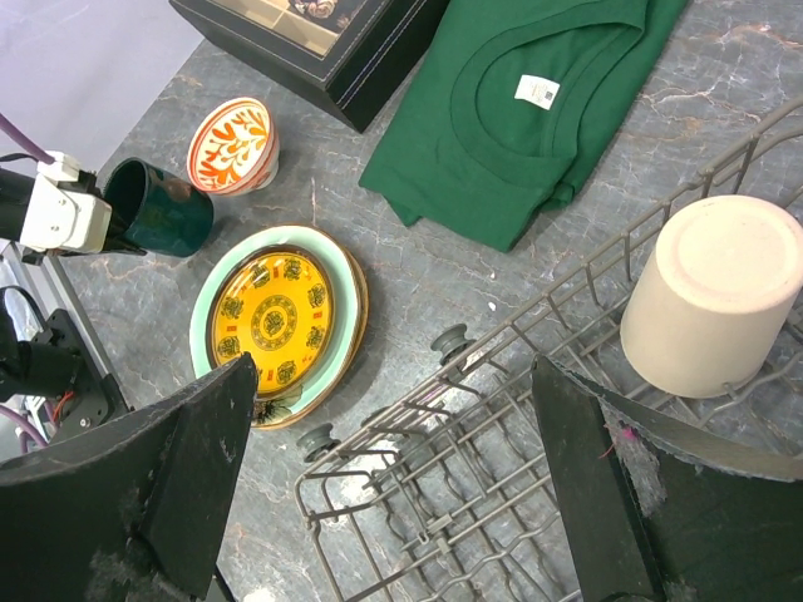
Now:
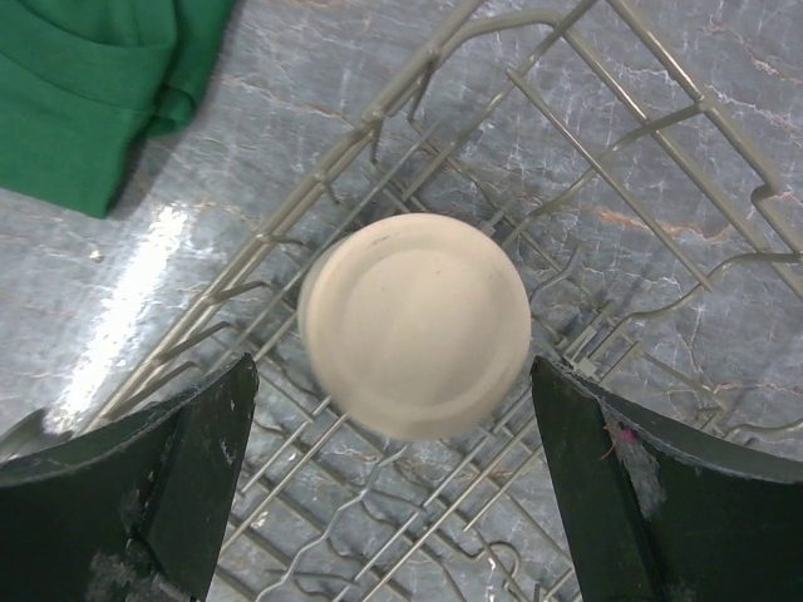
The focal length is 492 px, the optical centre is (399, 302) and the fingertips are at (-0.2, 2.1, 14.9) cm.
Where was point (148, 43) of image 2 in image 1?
[559, 155]
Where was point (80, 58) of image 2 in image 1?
[520, 165]
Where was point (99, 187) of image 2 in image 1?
[510, 232]
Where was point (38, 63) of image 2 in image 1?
[497, 168]
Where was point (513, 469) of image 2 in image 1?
out of view
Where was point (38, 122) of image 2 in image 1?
[488, 197]
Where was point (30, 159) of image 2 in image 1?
[477, 216]
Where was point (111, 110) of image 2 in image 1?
[530, 190]
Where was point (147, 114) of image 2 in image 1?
[549, 193]
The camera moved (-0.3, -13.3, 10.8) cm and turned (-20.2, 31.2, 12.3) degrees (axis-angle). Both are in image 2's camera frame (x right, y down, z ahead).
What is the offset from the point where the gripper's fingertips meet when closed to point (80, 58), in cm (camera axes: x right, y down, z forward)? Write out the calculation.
Match in image 1: (520, 165)
Lens distortion: small
Without the rotation = (520, 165) rotated by (20.2, -31.2, -12.3) degrees = (177, -62)
Parallax in y = -62 - 58 = -120 px
Pixels from centre = -62 - 302 = -364 px
Depth = (focal length * move down - pixels from centre * move ahead) / parallax = (492 * (-13.3) - (-364) * 10.8) / (-120) = (-6543.6 - (-3931.2)) / (-120) = -2612.4 / (-120) = 21.8 cm
Right of the camera: about -14.3 cm
Down from the camera: about -11.0 cm
Offset = (right, down, depth) - fingertips = (-14.3, -11.0, 21.8) - (-0.2, 2.1, 14.9) = (-14.1, -13.1, 6.9) cm
Between the fingers? no
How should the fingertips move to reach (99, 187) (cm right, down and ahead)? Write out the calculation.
Match in image 1: (510, 232)
Lens distortion: small
Without the rotation = (510, 232) rotated by (20.2, -31.2, -12.3) degrees = (187, 32)
Parallax in y = 32 - 187 = -155 px
Pixels from centre = 32 - 302 = -270 px
Depth = (focal length * move down - pixels from centre * move ahead) / parallax = (492 * (-13.3) - (-270) * 10.8) / (-155) = (-6543.6 - (-2916)) / (-155) = -3627.6 / (-155) = 23.4 cm
Right of the camera = (x - centre x) * depth / focal length = (99 - 399) * 23.4 / 492 = -14.3 cm
Down from the camera = (y - centre y) * depth / focal length = (187 - 302) * 23.4 / 492 = -5.5 cm
Offset = (right, down, depth) - fingertips = (-14.3, -5.5, 23.4) - (-0.2, 2.1, 14.9) = (-14.1, -7.6, 8.5) cm
Between the fingers? no
